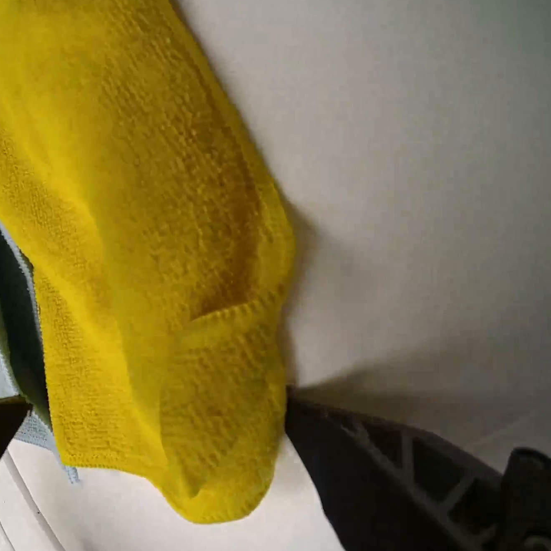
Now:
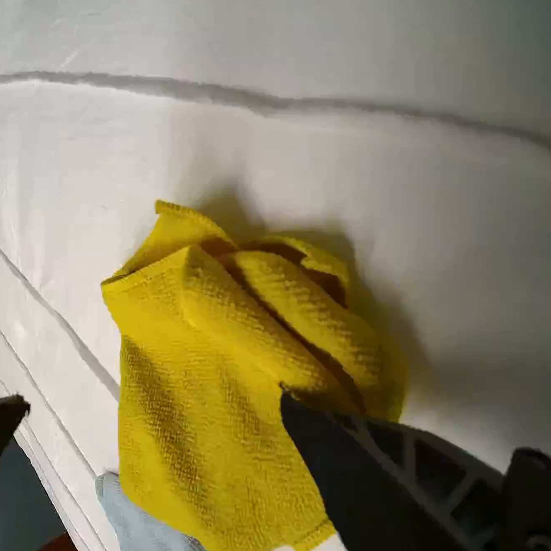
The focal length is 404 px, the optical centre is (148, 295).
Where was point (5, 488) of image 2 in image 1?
out of view
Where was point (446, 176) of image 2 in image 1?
out of view
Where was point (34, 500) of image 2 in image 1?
out of view
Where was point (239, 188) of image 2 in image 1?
out of view
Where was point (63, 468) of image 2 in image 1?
out of view
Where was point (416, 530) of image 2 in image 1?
on the gripper
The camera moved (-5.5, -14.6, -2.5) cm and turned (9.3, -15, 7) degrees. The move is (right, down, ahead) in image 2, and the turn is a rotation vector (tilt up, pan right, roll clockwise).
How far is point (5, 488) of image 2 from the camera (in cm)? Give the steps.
In image 1: out of view, so can't triangulate
Estimated depth ~ 228.7 cm
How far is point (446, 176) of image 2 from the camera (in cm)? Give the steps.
In image 1: out of view, so can't triangulate
Estimated depth ~ 8.4 cm
